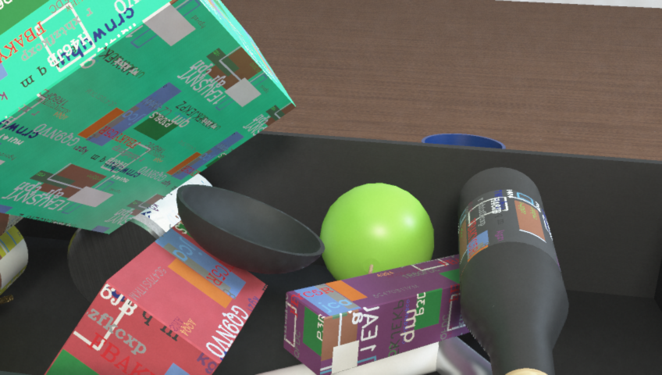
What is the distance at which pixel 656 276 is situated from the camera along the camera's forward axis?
0.63m

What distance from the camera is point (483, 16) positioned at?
2.97 m

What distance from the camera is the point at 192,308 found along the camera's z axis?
0.41m

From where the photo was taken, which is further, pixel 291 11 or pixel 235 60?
pixel 291 11

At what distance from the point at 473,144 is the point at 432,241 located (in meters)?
0.24

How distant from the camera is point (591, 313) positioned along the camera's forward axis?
1.984 feet

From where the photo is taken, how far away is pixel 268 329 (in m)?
0.56

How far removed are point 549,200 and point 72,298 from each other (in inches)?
15.51

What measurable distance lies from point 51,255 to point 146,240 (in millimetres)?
180

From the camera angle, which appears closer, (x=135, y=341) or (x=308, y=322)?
(x=135, y=341)

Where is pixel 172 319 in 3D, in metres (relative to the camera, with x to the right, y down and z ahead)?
(-0.081, 0.068, 0.386)

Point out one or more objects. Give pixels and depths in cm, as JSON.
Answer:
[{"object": "bowl", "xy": [247, 226], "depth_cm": 52.0}]

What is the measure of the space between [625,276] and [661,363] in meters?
0.11

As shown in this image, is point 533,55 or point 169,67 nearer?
point 169,67

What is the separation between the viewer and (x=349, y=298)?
46.6 centimetres

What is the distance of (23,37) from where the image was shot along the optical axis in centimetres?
34.0

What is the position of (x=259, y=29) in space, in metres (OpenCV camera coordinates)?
(-0.220, -0.487, 2.321)

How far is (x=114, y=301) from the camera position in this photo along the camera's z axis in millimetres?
380
